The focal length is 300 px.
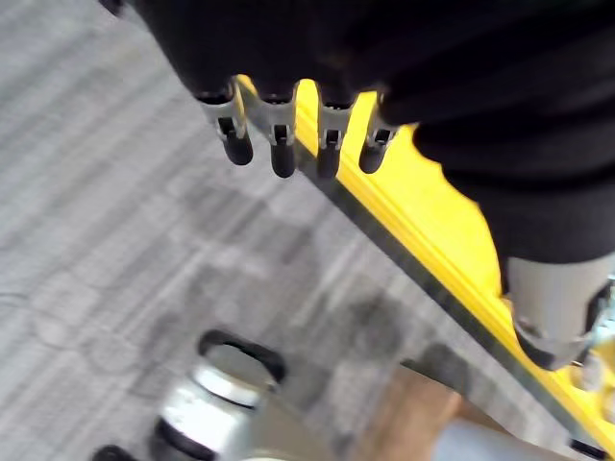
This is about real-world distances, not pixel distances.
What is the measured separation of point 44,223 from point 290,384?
1.750 feet

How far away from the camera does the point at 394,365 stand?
708 mm

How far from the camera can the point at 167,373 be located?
0.564 metres

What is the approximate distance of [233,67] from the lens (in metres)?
0.073

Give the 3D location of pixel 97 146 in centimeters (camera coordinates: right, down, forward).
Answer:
(-38.3, -17.8, 53.9)

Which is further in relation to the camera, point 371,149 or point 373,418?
point 373,418

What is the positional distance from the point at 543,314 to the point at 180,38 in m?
0.184

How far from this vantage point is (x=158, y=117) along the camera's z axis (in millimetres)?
570

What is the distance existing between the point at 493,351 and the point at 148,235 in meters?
0.879

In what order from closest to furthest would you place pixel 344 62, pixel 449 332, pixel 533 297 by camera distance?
pixel 344 62 → pixel 533 297 → pixel 449 332

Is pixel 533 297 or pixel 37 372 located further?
pixel 37 372

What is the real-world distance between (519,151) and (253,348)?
2.017 feet

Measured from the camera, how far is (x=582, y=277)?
0.250 feet

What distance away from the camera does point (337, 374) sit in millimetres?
664

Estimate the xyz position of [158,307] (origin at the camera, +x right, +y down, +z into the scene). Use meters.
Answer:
(-0.289, 0.113, 0.562)

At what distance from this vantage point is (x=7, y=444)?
48.9 centimetres

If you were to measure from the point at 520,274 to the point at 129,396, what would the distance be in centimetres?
64.9

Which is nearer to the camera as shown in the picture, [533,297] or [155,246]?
[533,297]

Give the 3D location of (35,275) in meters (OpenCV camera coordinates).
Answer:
(-0.470, 0.048, 0.511)

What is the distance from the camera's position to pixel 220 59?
0.228ft

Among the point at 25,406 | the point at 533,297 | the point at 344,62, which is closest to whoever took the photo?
the point at 344,62

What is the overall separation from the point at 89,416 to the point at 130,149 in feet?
1.567

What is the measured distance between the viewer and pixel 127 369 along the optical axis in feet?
1.798
